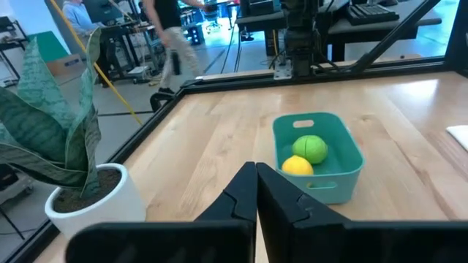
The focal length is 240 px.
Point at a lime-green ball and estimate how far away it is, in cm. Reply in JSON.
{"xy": [309, 146], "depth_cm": 34.8}
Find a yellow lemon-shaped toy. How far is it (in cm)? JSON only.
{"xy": [296, 166], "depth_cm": 30.8}
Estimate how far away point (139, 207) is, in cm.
31.7
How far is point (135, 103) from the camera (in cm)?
321.2
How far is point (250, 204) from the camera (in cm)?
6.8
